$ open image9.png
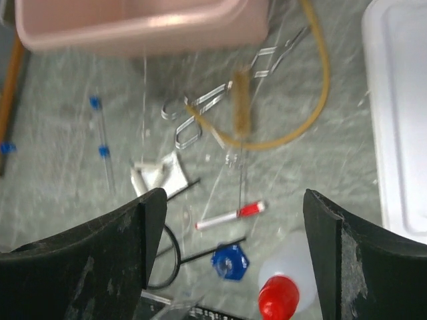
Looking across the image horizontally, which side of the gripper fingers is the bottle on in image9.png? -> right
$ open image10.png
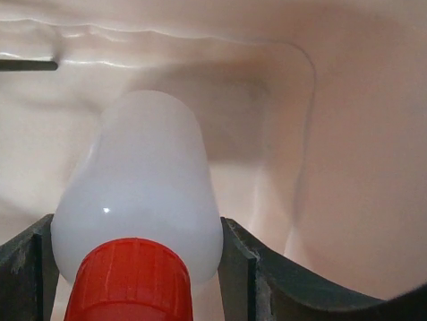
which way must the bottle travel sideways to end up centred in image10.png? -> right
